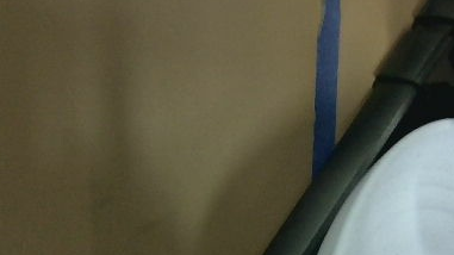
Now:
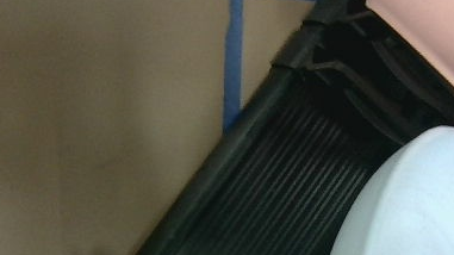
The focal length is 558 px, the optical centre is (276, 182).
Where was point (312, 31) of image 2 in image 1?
[436, 31]
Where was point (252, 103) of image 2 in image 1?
[351, 132]
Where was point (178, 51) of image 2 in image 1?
[255, 59]
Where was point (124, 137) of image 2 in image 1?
[182, 182]
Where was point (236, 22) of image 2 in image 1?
[332, 17]
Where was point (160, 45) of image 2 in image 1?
[232, 51]
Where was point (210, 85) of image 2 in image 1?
[296, 105]
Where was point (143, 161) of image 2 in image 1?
[207, 214]
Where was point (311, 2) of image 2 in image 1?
out of view
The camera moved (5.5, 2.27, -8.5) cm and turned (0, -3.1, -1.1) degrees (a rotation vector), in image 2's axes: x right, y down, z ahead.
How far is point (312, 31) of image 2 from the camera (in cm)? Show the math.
Match in image 1: (436, 31)
Lens distortion: small
Without the rotation = (436, 31) rotated by (0, 3.1, 1.1) degrees = (472, 32)
Shift in x = 472 - 312 = 160 px
Pixels from centre = 472 - 276 = 196 px
Depth = (focal length · move right - pixels from centre · move ahead) / shift = (558 · 5.5 - 196 · (-8.5)) / 160 = (3069 - (-1666)) / 160 = 4735 / 160 = 29.6 cm
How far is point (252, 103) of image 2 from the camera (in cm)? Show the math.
Match in image 1: (351, 132)
Lens distortion: small
Without the rotation = (351, 132) rotated by (0, 3.1, 1.1) degrees = (383, 133)
Shift in x = 383 - 252 = 131 px
Pixels from centre = 383 - 276 = 107 px
Depth = (focal length · move right - pixels from centre · move ahead) / shift = (558 · 5.5 - 107 · (-8.5)) / 131 = (3069 - (-909.5)) / 131 = 3978.5 / 131 = 30.4 cm
